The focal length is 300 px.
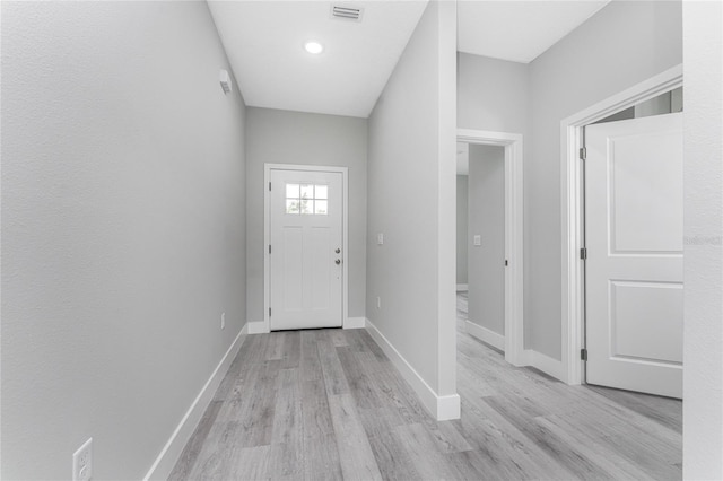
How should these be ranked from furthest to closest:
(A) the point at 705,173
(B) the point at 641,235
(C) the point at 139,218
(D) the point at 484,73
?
(D) the point at 484,73, (B) the point at 641,235, (C) the point at 139,218, (A) the point at 705,173

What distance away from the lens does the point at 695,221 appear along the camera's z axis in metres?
0.85

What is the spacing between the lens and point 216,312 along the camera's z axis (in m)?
2.24

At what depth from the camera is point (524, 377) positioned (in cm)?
244

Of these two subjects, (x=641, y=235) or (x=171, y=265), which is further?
(x=641, y=235)

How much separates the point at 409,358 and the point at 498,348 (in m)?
1.27

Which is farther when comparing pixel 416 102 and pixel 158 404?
pixel 416 102

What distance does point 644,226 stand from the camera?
2123 mm

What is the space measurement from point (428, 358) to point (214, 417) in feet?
4.63

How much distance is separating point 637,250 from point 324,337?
2937 millimetres

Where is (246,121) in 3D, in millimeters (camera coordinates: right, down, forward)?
(-1362, -1416, 3531)

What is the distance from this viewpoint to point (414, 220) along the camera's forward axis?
2258 mm

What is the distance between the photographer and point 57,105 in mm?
768

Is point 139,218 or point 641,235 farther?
point 641,235

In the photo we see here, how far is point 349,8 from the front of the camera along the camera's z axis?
2025 mm

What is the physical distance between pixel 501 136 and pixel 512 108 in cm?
29

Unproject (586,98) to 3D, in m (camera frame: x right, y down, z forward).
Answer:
(1.69, -1.06, 2.23)

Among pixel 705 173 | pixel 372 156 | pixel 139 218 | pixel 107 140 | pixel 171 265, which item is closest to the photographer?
pixel 705 173

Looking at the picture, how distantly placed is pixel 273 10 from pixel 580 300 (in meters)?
3.13

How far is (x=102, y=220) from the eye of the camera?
953 mm

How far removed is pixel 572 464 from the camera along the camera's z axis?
1.47 m

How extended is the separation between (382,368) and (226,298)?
148 cm

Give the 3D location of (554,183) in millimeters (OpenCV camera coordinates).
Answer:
(1605, -475, 2477)
